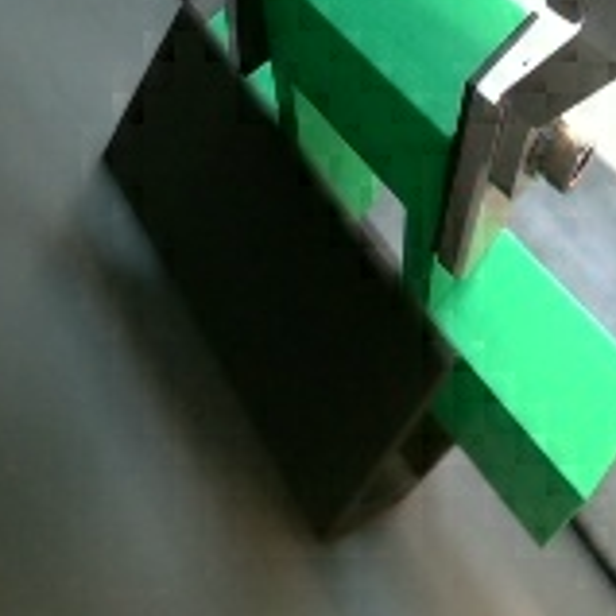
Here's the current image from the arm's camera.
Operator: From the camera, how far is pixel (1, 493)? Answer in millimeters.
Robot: 97
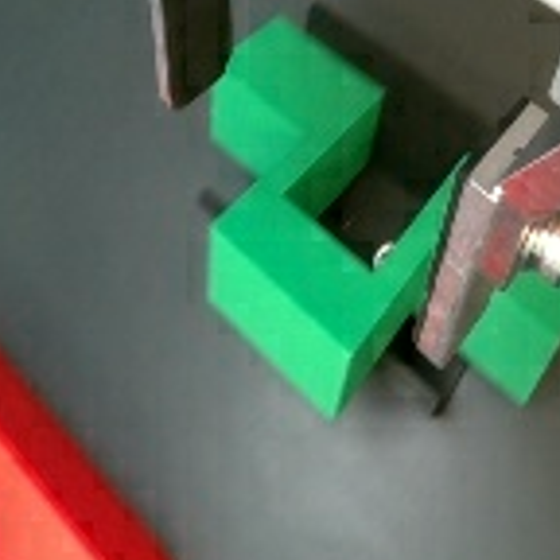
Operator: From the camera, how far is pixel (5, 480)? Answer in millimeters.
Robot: 275
